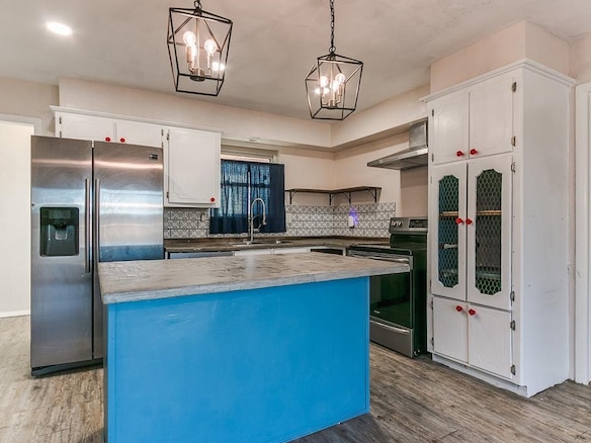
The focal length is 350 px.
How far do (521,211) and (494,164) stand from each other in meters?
0.40

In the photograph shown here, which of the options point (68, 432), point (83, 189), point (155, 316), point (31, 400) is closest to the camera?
point (155, 316)

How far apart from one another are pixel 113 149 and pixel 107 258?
95 centimetres

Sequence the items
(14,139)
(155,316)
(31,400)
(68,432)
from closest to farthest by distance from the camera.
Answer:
1. (155,316)
2. (68,432)
3. (31,400)
4. (14,139)

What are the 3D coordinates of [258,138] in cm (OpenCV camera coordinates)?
(-48, -108, 452)

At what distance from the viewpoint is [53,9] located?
2346mm

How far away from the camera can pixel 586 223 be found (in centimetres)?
268

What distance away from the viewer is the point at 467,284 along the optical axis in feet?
9.21

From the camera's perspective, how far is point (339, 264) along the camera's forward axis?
6.73 ft

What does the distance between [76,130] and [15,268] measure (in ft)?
8.04

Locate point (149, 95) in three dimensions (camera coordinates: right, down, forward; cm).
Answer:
(-161, -138, 382)

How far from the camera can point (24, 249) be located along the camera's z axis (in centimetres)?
462

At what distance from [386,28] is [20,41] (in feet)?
9.41

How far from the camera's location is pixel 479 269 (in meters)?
2.74

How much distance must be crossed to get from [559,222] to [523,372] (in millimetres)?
1153

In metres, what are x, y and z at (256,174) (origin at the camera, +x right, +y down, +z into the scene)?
(-0.52, -0.63, 4.66)

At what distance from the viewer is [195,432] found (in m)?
1.65

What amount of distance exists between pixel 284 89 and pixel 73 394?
3.28m

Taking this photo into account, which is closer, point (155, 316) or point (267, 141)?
point (155, 316)

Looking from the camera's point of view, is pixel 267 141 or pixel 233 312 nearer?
pixel 233 312

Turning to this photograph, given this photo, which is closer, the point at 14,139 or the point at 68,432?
the point at 68,432

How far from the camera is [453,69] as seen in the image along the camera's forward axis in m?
2.94

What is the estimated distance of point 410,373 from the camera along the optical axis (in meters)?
2.88
